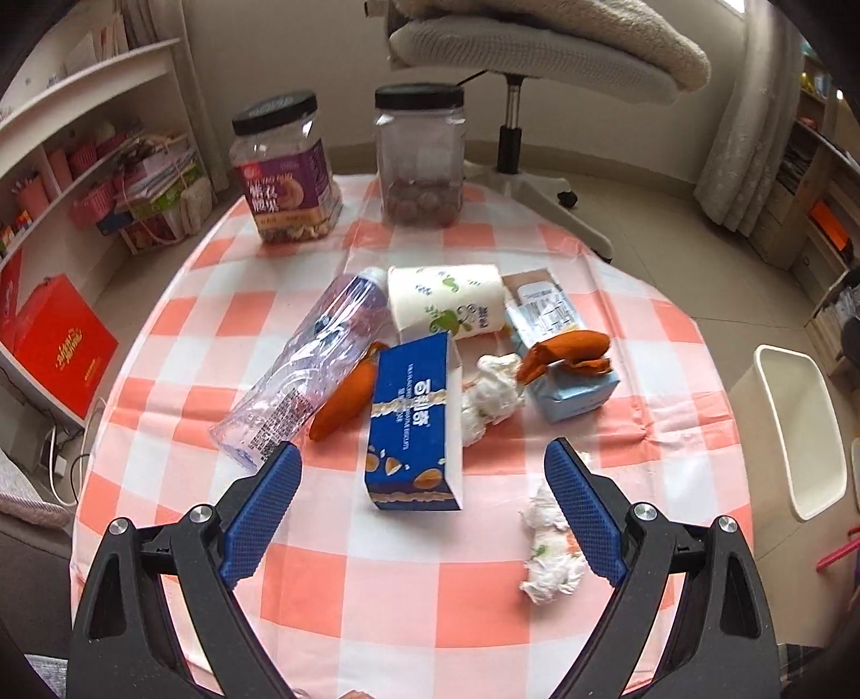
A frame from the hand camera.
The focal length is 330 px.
Question: How far is the blue biscuit box near 414,425 from me, looking through this camera (millimetres)? No need to be exact. Return JSON.
Answer: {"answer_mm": 181}

Question: How long does the blue biscuit box near 414,425 measure from end to end (millimetres)? No need to be exact. Return JSON.
Answer: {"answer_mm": 103}

Question: What's the z-distance of the paper cup near 445,309 from the camera (millimetres)? No need to be exact. Return JSON.
Answer: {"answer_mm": 221}

Question: please estimate depth for the pale blue carton near 577,393
I need it in millimetres. No need to be exact. Return JSON.
Answer: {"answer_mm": 194}

Question: What's the distance from my viewpoint to the checked table near 387,581 (millimetres)? No need to be exact. Return JSON.
Answer: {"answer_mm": 161}

